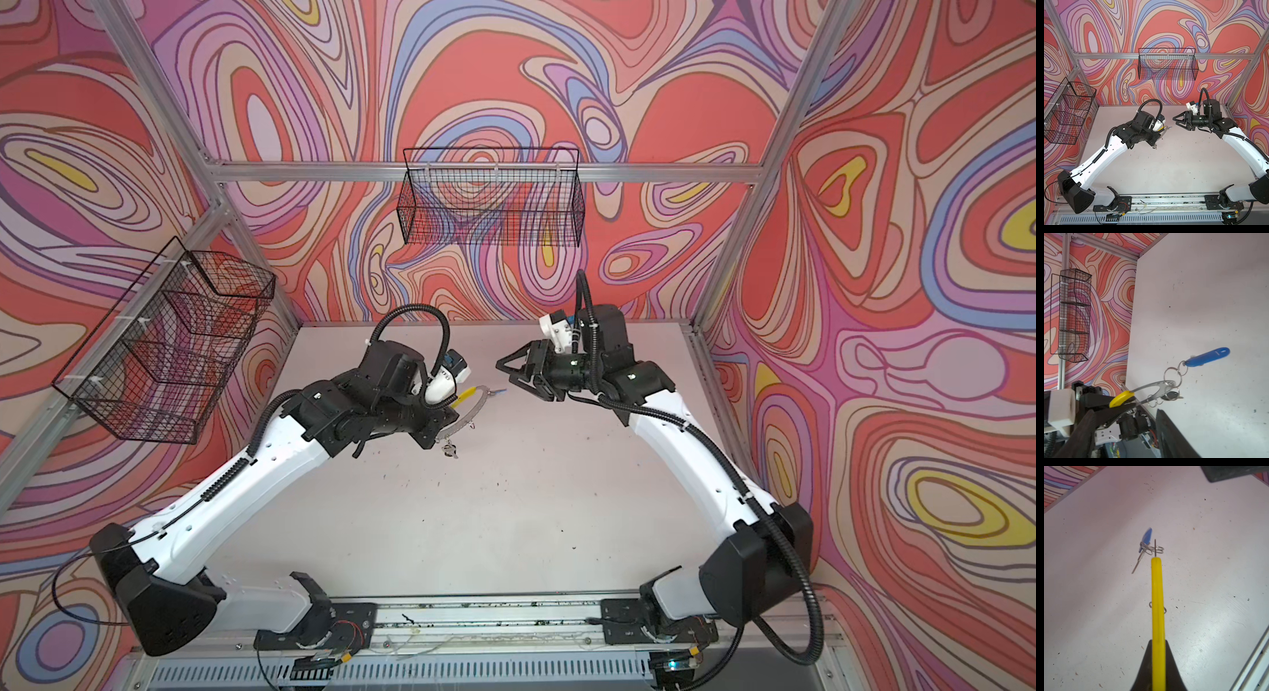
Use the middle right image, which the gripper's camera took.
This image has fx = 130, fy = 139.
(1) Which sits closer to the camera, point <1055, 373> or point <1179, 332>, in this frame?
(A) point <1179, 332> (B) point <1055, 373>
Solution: A
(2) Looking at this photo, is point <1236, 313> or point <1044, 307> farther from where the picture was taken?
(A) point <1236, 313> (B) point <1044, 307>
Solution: B
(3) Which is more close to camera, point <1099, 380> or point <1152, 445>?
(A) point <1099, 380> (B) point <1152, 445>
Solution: B
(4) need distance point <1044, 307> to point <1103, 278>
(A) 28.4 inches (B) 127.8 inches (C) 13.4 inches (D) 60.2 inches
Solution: C
